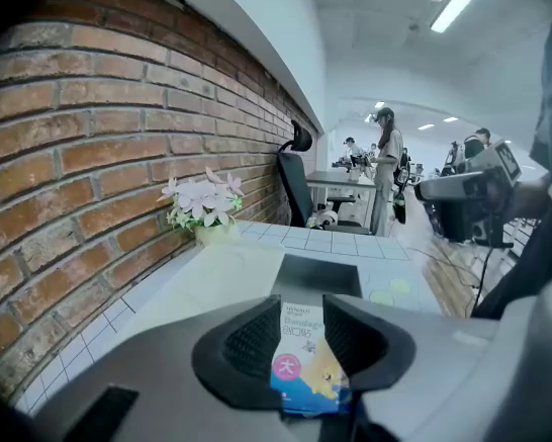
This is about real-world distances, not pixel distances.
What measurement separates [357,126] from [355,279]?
4.451 meters

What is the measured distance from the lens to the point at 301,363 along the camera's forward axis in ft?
0.437

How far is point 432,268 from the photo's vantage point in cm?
108.2

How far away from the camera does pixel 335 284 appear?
0.805 feet

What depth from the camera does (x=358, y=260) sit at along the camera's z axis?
0.326 m

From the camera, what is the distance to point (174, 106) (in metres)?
0.309

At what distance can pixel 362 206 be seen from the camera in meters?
2.745

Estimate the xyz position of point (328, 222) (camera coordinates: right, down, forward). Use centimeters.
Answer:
(39.3, 0.8, 111.1)

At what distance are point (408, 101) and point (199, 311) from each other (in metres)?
3.512

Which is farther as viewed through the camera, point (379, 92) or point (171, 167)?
point (379, 92)

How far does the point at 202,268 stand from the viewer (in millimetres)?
223

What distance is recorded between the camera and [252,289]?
0.618 feet

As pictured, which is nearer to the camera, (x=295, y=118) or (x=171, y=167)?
(x=171, y=167)

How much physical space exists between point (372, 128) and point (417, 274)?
4.384 meters

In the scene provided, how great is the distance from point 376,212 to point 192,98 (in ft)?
6.051

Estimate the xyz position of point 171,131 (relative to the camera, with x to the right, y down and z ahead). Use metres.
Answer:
(-0.270, -0.222, 0.325)

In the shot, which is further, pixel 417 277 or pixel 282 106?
pixel 282 106

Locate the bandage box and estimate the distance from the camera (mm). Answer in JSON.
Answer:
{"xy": [309, 362], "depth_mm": 133}
